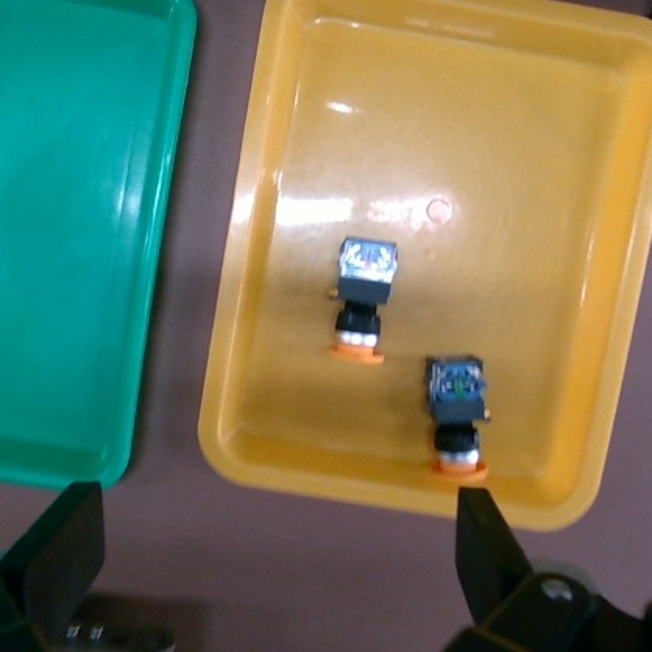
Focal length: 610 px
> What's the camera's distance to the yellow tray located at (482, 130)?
~15.9 inches
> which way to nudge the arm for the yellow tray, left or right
right
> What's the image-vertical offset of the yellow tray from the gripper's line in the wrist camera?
up by 5.2 inches
